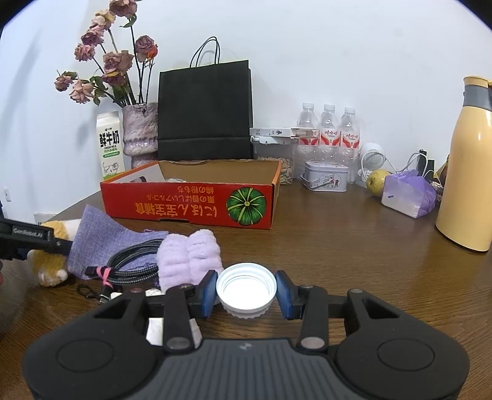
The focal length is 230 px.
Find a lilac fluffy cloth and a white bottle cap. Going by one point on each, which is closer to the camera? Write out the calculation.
Lilac fluffy cloth: pixel (185, 258), depth: about 18.5 cm
White bottle cap: pixel (246, 286), depth: about 12.8 cm
Comparison: 12.8 < 18.5
Answer: white bottle cap
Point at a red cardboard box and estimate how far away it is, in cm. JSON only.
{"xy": [236, 193], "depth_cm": 32.6}
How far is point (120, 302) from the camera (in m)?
0.076
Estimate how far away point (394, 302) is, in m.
0.189
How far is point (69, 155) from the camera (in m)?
0.721
